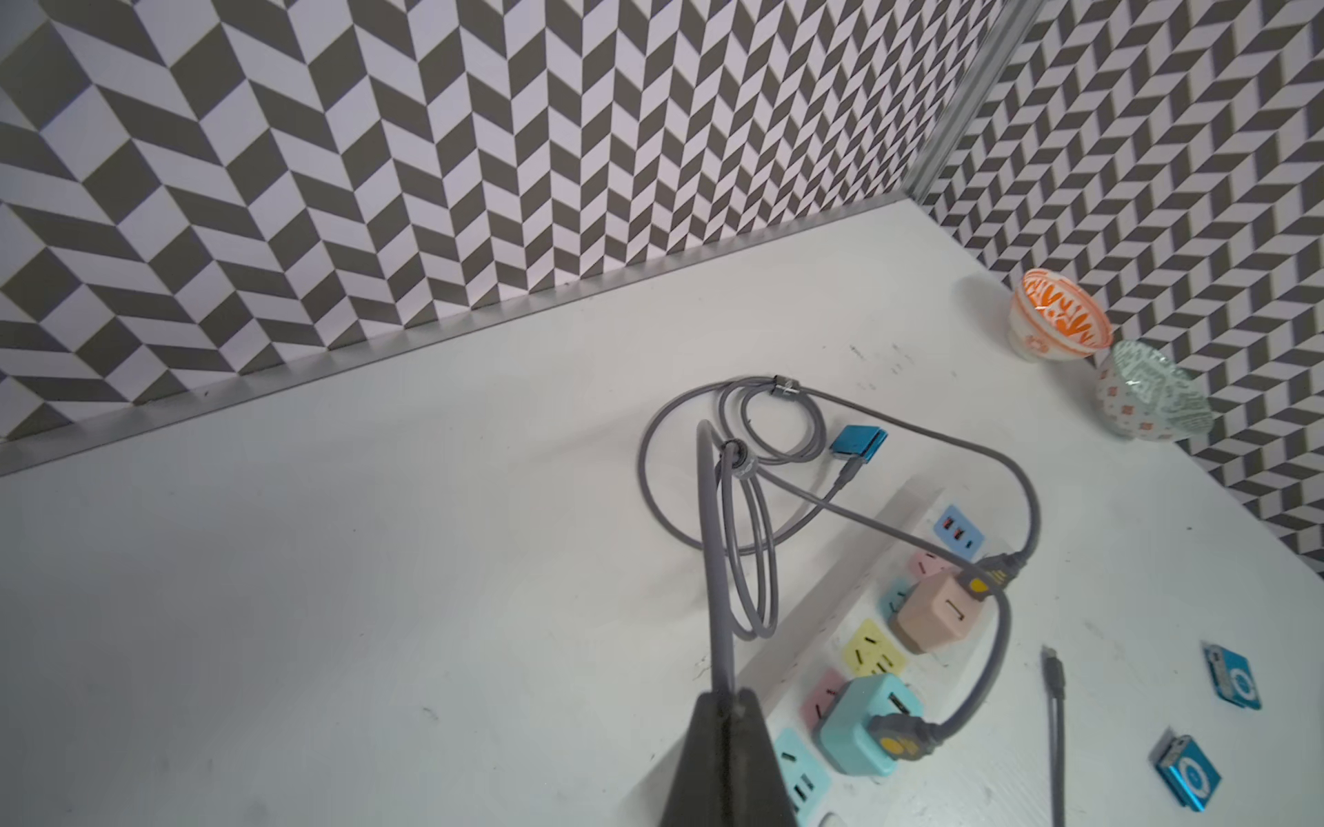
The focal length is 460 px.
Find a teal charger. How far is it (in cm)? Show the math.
Pixel: (871, 696)
Opposite edges: (843, 773), (892, 675)
Size in the image = √((892 − 843)² + (773 − 675)²) = 110 px
Real size ≈ 5.5 cm
Depth = focal length × real size / size in the image = 460 × 5.5 / 110 = 23.0 cm
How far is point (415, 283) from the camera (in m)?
0.346
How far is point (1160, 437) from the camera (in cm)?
48.3
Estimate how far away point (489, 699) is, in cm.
25.7
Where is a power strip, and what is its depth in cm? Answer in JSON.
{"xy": [834, 641], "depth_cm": 29.0}
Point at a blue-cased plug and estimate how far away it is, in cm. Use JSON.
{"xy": [857, 440], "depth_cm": 38.4}
